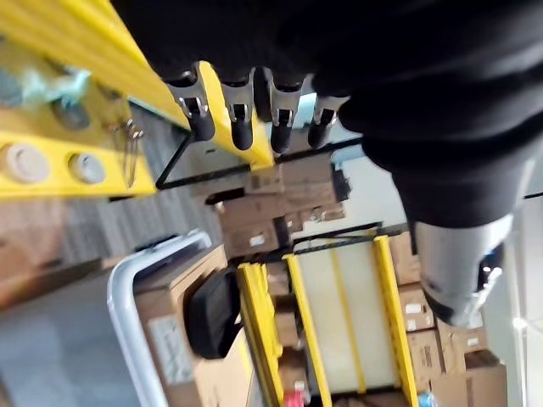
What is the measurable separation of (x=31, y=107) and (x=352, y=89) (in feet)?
2.636

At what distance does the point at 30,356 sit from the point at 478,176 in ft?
2.139

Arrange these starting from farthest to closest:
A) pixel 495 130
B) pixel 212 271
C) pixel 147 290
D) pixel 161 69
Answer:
pixel 212 271
pixel 147 290
pixel 161 69
pixel 495 130

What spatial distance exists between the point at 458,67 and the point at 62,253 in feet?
3.347

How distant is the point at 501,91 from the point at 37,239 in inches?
39.39

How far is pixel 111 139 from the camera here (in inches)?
32.69

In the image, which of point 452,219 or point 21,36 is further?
point 21,36

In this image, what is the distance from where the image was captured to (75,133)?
2.318 feet

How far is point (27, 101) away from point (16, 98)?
2.8cm

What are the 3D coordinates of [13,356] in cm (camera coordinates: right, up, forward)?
(-45.4, -23.6, 45.4)

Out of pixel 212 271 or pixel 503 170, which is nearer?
pixel 503 170

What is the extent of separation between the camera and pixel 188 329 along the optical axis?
45.4cm

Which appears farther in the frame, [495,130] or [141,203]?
[141,203]

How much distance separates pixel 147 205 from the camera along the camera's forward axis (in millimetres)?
1241

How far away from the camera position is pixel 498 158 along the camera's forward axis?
0.088 m

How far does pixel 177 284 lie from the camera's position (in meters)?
0.453

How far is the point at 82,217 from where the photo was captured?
905 mm

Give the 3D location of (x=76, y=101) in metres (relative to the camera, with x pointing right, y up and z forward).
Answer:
(-0.547, 0.325, 0.731)

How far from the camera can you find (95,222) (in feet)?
3.103

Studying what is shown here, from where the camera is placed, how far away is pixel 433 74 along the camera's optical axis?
0.074 metres

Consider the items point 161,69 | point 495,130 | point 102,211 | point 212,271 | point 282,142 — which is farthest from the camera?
point 102,211

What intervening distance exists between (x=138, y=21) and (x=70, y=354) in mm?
536

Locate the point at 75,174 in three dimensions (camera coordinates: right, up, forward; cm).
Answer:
(-51.0, 11.6, 68.0)
